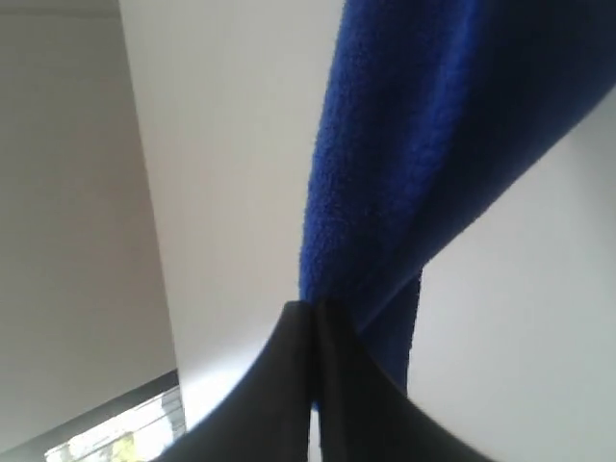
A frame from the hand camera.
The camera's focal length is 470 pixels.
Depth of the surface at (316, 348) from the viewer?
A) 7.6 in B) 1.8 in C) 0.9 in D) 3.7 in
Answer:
D
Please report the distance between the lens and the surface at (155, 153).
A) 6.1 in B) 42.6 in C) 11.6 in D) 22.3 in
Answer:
D
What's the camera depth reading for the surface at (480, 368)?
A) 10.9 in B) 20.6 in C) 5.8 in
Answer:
A
